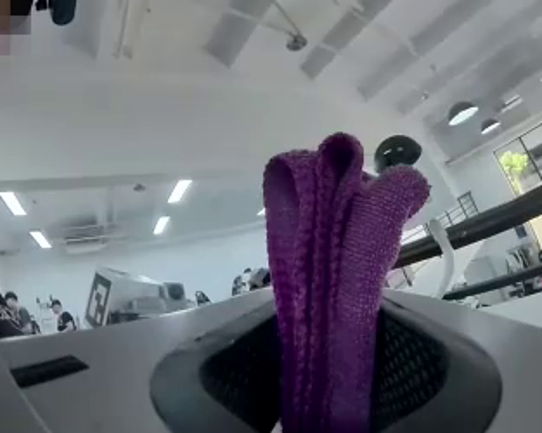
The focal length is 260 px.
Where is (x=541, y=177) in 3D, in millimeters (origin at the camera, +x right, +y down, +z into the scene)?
(7262, -709, 4756)

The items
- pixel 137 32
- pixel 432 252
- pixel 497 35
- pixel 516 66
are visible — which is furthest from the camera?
pixel 516 66

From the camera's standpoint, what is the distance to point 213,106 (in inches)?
117.40

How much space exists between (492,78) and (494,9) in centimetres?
219.7

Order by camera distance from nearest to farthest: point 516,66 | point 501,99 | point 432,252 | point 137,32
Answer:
1. point 432,252
2. point 137,32
3. point 516,66
4. point 501,99

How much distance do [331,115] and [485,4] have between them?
3310 mm

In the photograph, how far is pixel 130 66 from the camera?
96.45 inches

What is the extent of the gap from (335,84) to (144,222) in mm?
5677

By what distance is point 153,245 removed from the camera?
7056 millimetres

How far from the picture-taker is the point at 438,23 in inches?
118.86

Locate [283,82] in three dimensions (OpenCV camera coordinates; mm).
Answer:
(124, -2009, 3625)

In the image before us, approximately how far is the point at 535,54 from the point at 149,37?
7558 millimetres

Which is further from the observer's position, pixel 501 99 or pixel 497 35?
pixel 501 99

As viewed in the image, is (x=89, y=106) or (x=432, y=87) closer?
(x=89, y=106)

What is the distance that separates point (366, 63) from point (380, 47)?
39.1 cm

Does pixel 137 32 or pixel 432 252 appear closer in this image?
pixel 432 252

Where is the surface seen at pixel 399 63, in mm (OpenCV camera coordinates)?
(2276, -2775, 3835)

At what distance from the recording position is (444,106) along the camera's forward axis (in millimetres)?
5283

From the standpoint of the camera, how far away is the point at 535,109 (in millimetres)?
4089

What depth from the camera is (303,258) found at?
0.266ft

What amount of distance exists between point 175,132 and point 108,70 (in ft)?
3.182

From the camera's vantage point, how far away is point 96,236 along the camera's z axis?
639.2 cm

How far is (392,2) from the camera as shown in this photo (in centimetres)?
247.2
